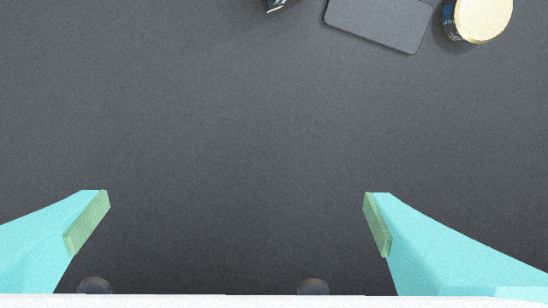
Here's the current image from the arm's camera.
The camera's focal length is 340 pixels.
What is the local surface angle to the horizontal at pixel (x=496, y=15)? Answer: Around 0°
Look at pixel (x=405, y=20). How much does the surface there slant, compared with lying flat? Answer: Around 0°
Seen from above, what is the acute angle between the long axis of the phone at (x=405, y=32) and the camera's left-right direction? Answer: Around 17°
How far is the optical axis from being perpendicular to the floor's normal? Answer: Around 73°
